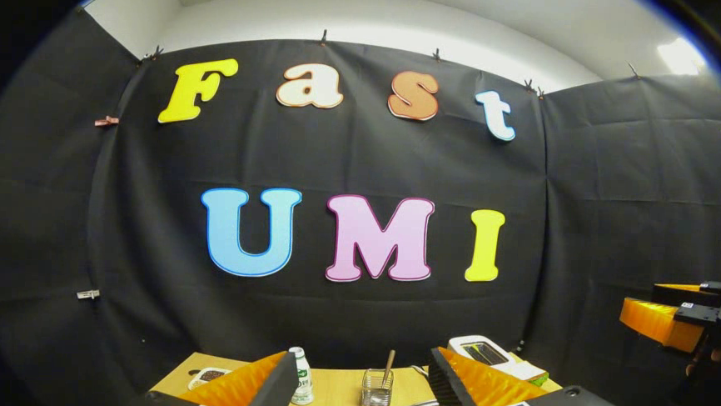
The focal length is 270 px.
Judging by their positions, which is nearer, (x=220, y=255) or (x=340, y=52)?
(x=220, y=255)

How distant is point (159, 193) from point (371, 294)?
0.86 metres

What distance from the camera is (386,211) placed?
34.50 inches

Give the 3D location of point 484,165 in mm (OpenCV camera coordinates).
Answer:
(473, -173, 935)

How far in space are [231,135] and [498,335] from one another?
52.67 inches

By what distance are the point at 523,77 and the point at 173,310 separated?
75.54 inches

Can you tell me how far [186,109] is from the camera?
814 millimetres

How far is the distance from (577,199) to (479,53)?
905 millimetres

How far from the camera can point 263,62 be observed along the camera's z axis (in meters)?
0.90

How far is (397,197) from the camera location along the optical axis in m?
0.88

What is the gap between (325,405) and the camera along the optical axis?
47.1 cm

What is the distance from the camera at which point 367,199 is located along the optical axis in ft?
2.87

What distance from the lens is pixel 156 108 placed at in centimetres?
79.2

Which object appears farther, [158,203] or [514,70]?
[514,70]

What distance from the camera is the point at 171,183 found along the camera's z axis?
773 millimetres

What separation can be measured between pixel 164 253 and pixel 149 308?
0.25m

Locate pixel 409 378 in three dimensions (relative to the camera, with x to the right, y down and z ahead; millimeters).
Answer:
(146, 566, 604)

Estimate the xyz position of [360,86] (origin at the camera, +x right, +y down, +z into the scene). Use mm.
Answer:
(0, -508, 932)

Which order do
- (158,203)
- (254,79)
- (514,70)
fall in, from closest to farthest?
1. (158,203)
2. (254,79)
3. (514,70)

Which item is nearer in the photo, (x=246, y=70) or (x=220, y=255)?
(x=220, y=255)

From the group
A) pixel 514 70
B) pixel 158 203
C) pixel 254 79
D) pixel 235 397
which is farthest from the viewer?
pixel 514 70

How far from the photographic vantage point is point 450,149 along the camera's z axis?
93.0 cm

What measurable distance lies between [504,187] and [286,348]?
104.8 centimetres
